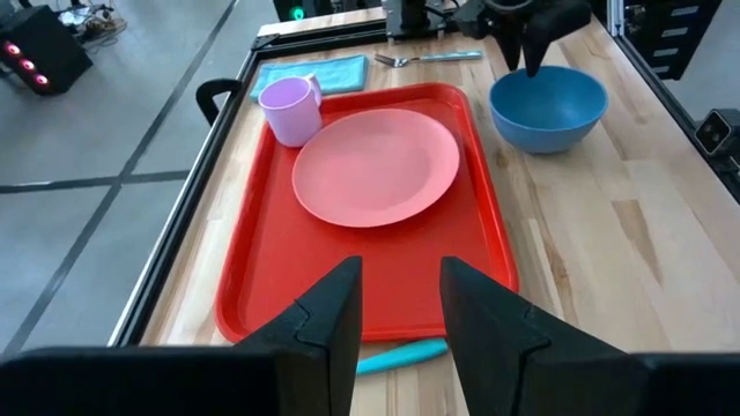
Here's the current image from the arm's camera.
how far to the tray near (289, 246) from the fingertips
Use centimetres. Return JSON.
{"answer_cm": 41.4}
